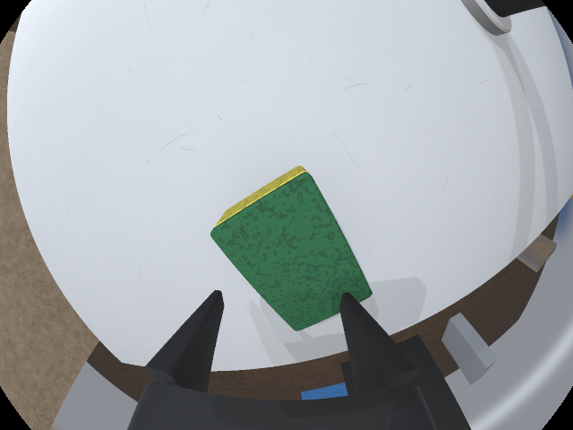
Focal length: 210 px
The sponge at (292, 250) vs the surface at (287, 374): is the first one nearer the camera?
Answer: Yep.
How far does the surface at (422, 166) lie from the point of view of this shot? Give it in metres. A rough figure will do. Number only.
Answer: 0.13
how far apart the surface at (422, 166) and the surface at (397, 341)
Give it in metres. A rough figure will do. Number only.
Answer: 2.09
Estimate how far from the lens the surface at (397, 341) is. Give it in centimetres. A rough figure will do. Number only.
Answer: 151
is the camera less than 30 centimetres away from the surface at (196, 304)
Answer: Yep.
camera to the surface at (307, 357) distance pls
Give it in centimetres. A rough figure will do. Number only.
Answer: 19
